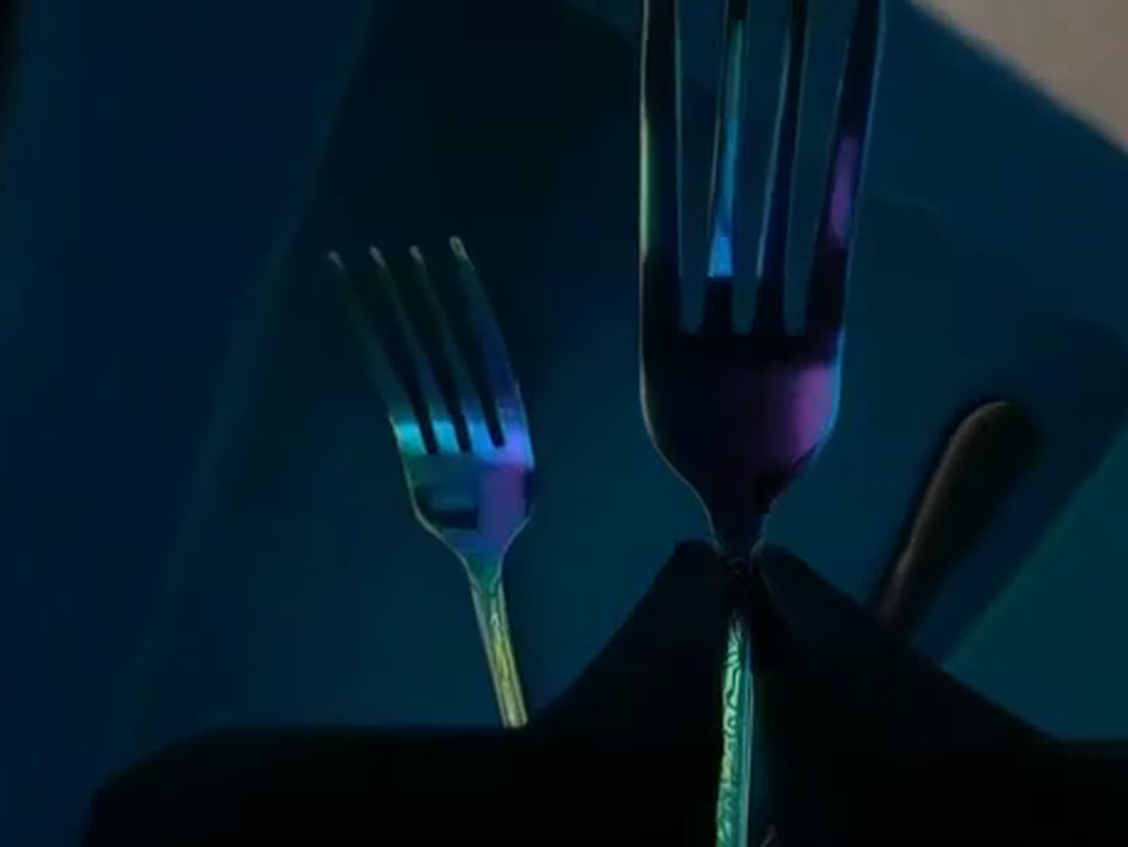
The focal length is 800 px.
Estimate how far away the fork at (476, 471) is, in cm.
15.2
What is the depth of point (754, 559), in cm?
10.0
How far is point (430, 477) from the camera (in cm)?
15.3
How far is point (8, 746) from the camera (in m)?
0.165
